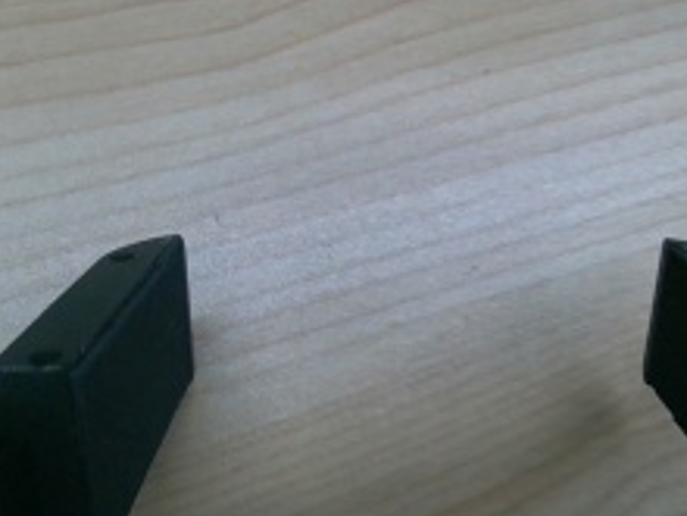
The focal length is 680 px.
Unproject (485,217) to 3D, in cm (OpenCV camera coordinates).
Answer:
(2.5, -0.7, 12.0)

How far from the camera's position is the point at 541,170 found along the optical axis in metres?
0.125

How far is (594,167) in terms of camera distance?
0.126 m

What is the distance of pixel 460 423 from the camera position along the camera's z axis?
0.105 meters

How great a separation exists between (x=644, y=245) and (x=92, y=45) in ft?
0.357

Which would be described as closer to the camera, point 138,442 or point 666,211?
point 138,442

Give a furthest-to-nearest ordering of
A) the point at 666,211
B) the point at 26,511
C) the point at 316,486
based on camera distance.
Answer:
the point at 666,211 → the point at 316,486 → the point at 26,511

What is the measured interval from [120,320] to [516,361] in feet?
0.215

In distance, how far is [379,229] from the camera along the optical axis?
11.8 centimetres

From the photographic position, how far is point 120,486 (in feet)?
0.232

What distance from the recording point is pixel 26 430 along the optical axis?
63mm

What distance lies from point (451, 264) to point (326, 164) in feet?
0.094

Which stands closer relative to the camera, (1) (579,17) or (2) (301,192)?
(2) (301,192)

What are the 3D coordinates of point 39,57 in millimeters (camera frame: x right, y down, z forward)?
(-56, -37, 126)

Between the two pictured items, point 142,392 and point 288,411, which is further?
point 288,411

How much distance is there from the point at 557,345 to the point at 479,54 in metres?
0.060

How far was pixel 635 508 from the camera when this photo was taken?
10.3 centimetres

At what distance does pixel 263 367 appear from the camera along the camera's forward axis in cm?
10.7

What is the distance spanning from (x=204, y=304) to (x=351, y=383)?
0.087 feet

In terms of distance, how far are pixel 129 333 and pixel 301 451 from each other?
40mm

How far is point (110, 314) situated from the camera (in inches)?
2.76

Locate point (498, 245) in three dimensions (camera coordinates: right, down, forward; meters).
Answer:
(0.027, -0.002, 0.118)

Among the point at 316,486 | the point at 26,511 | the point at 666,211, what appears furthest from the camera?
the point at 666,211
